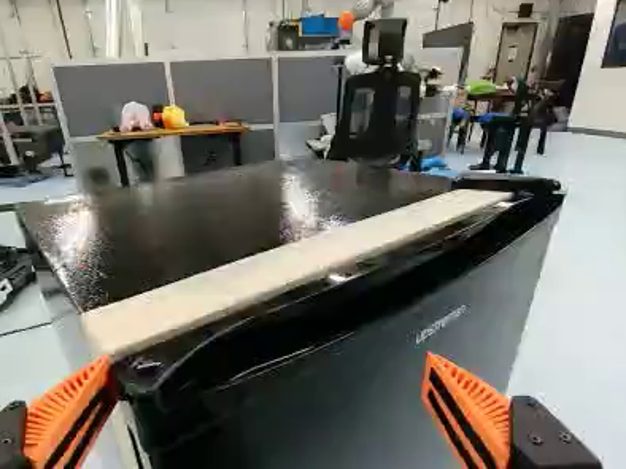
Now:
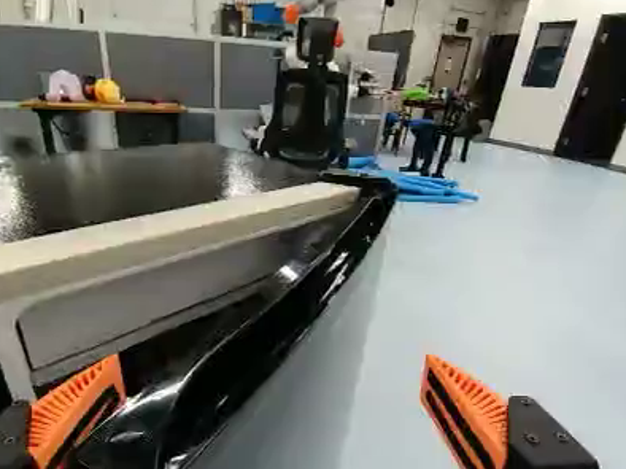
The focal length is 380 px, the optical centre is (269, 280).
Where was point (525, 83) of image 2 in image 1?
[604, 64]
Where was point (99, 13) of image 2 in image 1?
[158, 45]
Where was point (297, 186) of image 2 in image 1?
[438, 196]
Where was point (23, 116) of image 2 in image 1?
[99, 148]
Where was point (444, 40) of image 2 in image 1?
[505, 28]
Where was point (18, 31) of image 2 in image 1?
[92, 69]
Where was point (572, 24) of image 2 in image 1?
out of view
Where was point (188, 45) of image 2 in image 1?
[246, 64]
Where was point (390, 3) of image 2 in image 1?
out of view
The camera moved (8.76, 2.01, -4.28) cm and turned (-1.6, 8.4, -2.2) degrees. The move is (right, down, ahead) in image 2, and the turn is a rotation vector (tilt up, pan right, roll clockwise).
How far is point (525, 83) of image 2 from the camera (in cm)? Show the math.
In image 1: (604, 64)
Lens distortion: too large to triangulate
Depth ≈ 684.0 cm
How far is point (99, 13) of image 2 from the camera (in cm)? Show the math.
In image 1: (158, 45)
Lens distortion: small
With the camera's turn undone = (158, 45) rotated by (1.6, -8.4, 2.2) degrees = (102, 11)
Disparity in x = 102 − 99 = 3 px, too small to triangulate
Depth ≈ 658.2 cm
